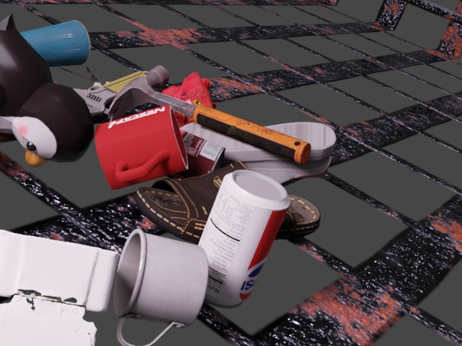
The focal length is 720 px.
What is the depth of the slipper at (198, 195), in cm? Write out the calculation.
Edges: (139, 209), (309, 201)
Actual span across the line of sight ≈ 21.1 cm
Span in the image = √((309 - 139)² + (209 - 201)²) = 170 px
Distance from the camera = focal length · actual span / span in the image = 720 · 21.1 / 170 = 89.4 cm
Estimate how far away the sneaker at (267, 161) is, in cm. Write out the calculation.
Edges: (182, 131), (334, 130)
Actual span across the line of sight ≈ 21.8 cm
Span in the image = √((334 - 182)² + (131 - 130)²) = 152 px
Distance from the camera = focal length · actual span / span in the image = 720 · 21.8 / 152 = 103.3 cm
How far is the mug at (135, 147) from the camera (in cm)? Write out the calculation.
Edges: (97, 157), (181, 135)
Actual span across the line of sight ≈ 10.7 cm
Span in the image = √((181 - 97)² + (157 - 135)²) = 87 px
Distance from the camera = focal length · actual span / span in the image = 720 · 10.7 / 87 = 88.6 cm
